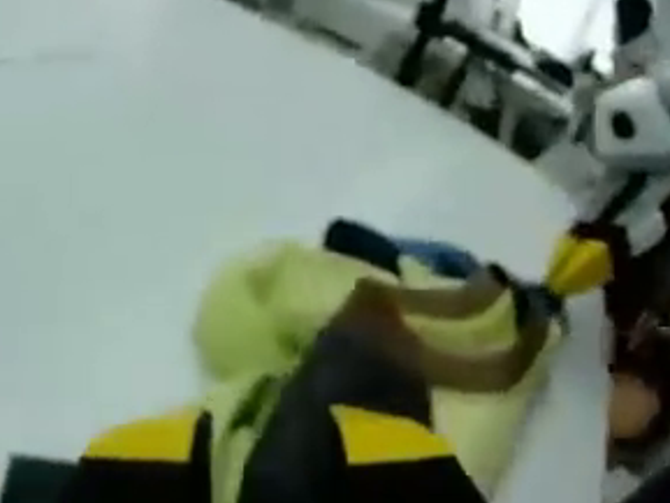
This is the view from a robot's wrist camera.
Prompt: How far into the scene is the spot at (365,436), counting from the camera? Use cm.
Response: 10.4 centimeters

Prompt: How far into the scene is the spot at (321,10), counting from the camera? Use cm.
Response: 424.9 centimeters

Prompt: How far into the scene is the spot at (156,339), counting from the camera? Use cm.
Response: 20.8 centimeters

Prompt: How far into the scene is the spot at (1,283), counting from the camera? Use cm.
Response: 18.6 centimeters

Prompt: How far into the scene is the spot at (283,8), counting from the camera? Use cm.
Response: 350.2 centimeters

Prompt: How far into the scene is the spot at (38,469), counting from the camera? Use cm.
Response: 13.5 centimeters

